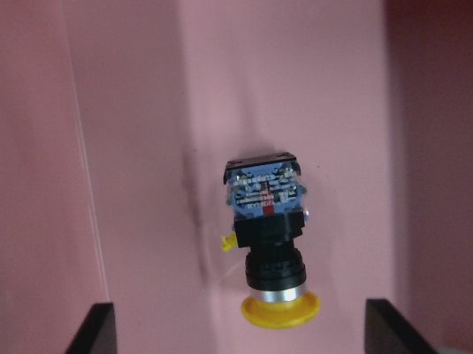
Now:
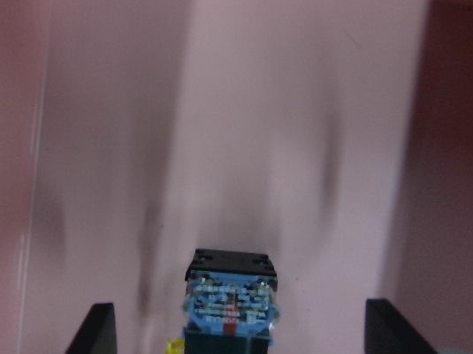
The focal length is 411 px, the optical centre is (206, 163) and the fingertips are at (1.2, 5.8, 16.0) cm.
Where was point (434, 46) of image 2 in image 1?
out of view
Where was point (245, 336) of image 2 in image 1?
[282, 213]
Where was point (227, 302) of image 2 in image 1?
[261, 189]
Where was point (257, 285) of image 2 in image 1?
[283, 170]
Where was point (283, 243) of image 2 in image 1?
[299, 141]
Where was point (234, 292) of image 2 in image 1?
[265, 180]
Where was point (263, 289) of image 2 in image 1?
[288, 172]
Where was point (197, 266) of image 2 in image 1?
[230, 167]
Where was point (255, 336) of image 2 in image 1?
[290, 212]
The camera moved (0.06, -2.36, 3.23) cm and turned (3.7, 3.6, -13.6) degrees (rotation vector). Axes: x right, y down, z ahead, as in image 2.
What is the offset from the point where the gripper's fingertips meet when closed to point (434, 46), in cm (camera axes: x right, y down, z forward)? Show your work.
Same point in image 1: out of view, so can't triangulate
Depth: about 17.0 cm
Right of the camera = (x - centre x) * depth / focal length = (434 - 206) * 17.0 / 411 = 9.4 cm
Down from the camera = (y - centre y) * depth / focal length = (46 - 163) * 17.0 / 411 = -4.8 cm
Offset = (right, down, depth) - fingertips = (9.4, -4.8, 17.0) - (1.2, 5.8, 16.0) = (8.2, -10.6, 1.0) cm
Is that point where the fingertips would close? no
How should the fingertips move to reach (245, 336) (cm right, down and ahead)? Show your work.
Same point in image 1: (282, 213)
Lens distortion: small
Corrected for the turn = (282, 213) rotated by (-3.7, -3.6, 13.6) degrees = (239, 253)
Shift in y = 253 - 336 = -83 px
Pixels from centre = 253 - 163 = 90 px
Depth = (focal length * move down - pixels from centre * move ahead) / shift = (411 * (-2.36) - 90 * 3.23) / (-83) = (-969.96 - 290.7) / (-83) = -1260.66 / (-83) = 15.2 cm
Right of the camera = (x - centre x) * depth / focal length = (245 - 206) * 15.2 / 411 = 1.4 cm
Down from the camera = (y - centre y) * depth / focal length = (336 - 163) * 15.2 / 411 = 6.4 cm
Offset = (right, down, depth) - fingertips = (1.4, 6.4, 15.2) - (1.2, 5.8, 16.0) = (0.2, 0.6, -0.8) cm
Is that point where the fingertips would close? yes
